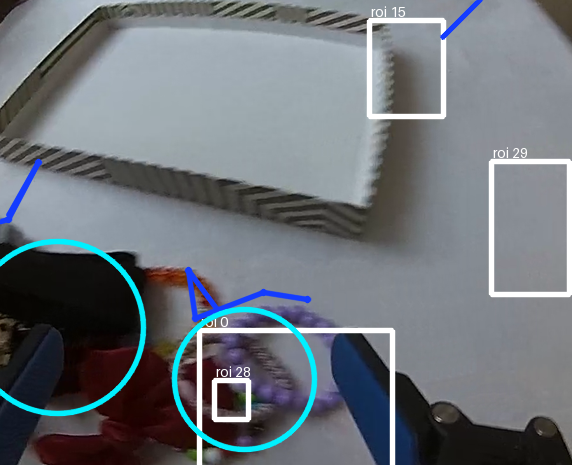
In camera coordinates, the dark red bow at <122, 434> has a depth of 0.163 m.
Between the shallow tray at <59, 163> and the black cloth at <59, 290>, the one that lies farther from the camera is the shallow tray.
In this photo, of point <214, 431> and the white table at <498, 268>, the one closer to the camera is point <214, 431>.
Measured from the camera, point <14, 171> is 0.283 m away.
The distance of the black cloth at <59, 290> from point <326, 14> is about 0.337 m.
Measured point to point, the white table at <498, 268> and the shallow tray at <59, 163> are 0.334 m apart.
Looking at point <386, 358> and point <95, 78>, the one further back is point <95, 78>.
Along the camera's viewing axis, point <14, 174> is 0.281 m out.
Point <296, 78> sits 0.334 m from the camera.
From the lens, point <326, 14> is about 0.341 m away.
